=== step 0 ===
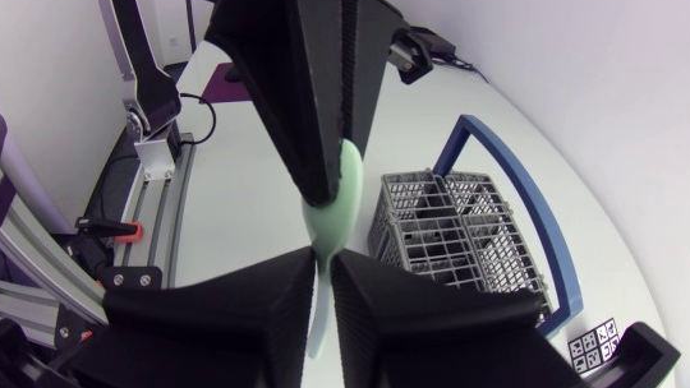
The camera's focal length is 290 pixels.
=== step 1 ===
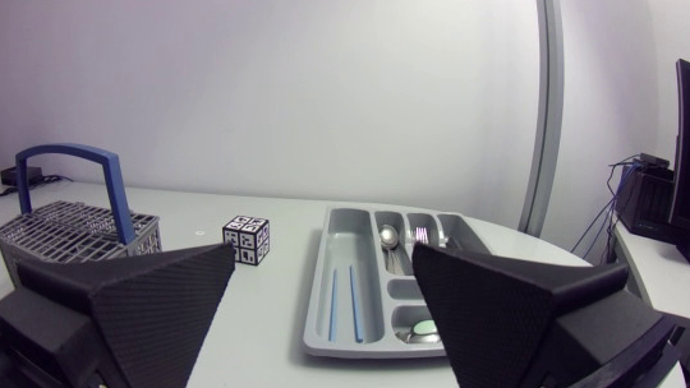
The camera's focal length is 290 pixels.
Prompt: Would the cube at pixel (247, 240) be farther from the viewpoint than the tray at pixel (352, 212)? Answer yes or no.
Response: No.

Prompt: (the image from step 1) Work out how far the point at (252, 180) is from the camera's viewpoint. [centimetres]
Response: 79.6 centimeters.

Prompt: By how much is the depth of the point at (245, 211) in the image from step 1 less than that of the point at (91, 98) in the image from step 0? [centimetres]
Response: 52.5 centimeters.

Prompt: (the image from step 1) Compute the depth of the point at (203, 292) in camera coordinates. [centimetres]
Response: 7.2 centimeters.

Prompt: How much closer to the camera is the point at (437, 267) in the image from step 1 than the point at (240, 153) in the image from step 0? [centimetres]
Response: 41.0 centimeters.

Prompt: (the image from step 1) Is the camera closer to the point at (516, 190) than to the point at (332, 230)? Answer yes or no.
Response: No.

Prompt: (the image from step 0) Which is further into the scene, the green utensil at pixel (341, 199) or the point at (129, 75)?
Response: The point at (129, 75).

